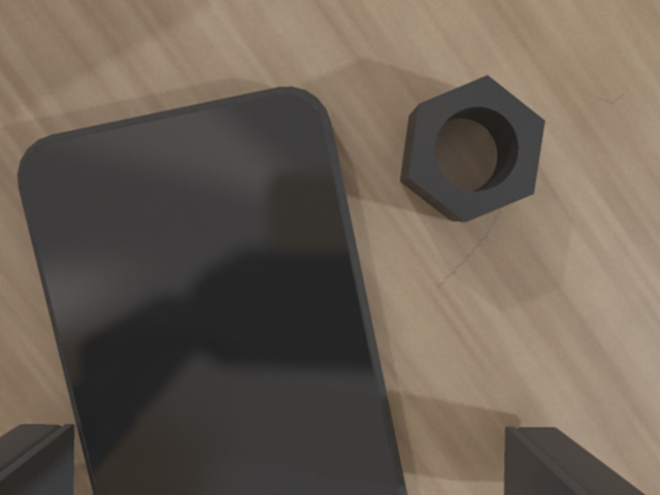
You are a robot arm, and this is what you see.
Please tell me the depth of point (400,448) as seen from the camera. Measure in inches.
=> 5 in
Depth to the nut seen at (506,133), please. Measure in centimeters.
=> 11 cm
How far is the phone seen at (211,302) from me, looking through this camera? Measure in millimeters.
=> 115 mm
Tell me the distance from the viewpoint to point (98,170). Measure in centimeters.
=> 11 cm
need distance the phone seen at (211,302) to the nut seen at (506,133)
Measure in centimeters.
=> 7 cm
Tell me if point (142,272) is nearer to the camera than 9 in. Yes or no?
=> yes
